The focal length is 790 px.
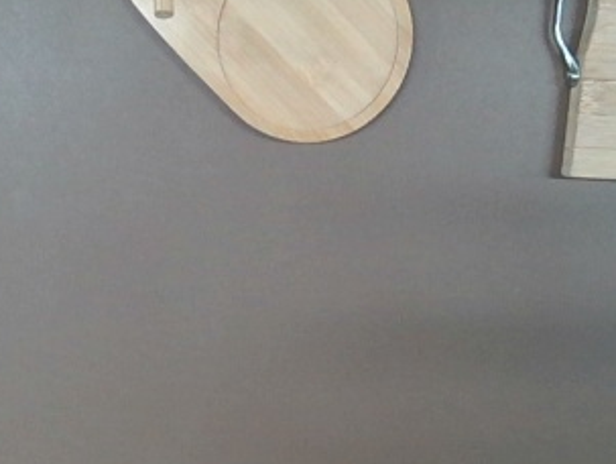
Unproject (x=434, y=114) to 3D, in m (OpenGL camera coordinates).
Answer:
(0.085, 0.079, -0.556)

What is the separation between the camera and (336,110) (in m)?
0.542

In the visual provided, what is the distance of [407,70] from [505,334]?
201mm

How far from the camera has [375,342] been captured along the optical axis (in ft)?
1.885

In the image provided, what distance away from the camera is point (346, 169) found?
21.89 inches

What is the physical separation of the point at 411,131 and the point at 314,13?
104 mm

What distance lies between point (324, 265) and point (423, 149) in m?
0.106

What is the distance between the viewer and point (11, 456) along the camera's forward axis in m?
0.562

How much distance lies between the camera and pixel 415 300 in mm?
573

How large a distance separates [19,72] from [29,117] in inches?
1.20

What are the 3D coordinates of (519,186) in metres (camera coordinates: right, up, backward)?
(0.146, 0.031, -0.568)

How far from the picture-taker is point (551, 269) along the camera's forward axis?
1.896 ft

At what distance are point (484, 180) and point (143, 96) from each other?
0.798ft

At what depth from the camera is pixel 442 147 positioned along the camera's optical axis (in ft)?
1.836

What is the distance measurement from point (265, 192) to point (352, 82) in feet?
0.310

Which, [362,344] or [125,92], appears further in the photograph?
[362,344]

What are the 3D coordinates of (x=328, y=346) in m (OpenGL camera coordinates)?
(0.014, -0.084, -0.572)

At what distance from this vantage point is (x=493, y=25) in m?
0.552

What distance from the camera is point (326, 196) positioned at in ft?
1.828
